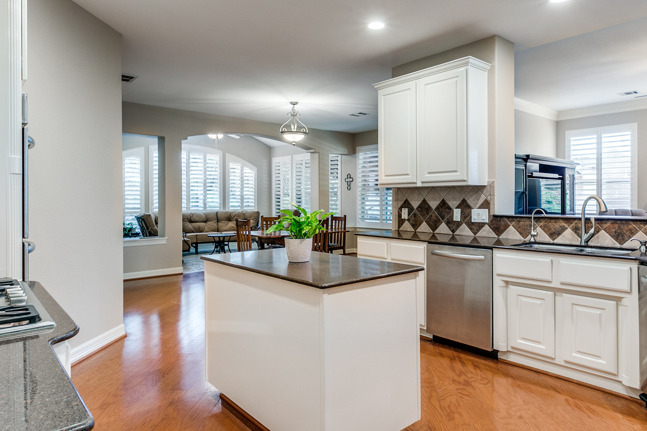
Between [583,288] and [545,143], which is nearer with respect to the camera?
[583,288]

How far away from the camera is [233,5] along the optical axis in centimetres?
304

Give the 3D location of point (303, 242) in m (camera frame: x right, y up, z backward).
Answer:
(-0.10, -0.14, -2.22)

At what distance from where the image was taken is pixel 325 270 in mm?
2007

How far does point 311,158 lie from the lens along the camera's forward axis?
8704 mm

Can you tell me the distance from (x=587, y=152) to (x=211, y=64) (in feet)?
19.0

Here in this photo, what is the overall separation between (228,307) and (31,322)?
4.48 feet

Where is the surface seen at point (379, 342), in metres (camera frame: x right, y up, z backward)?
(0.26, -0.58, -1.90)

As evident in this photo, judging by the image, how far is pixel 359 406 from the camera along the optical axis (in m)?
1.83

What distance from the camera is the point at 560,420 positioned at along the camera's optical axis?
7.23 ft

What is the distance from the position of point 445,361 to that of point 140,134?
527 centimetres

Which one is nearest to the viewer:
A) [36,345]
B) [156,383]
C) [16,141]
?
[36,345]

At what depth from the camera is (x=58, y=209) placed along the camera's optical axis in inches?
118

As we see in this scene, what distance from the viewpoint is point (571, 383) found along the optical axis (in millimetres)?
2662

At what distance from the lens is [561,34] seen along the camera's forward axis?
132 inches

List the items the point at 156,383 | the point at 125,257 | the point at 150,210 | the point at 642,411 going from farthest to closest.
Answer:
the point at 150,210
the point at 125,257
the point at 156,383
the point at 642,411

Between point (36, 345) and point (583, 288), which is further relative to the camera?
point (583, 288)

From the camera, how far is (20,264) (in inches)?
71.9

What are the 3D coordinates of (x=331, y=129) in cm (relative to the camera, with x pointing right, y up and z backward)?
(18, 177, -839)

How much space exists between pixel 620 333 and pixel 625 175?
472 cm

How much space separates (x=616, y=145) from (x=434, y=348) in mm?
4966

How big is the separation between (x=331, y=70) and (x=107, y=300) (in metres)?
3.15
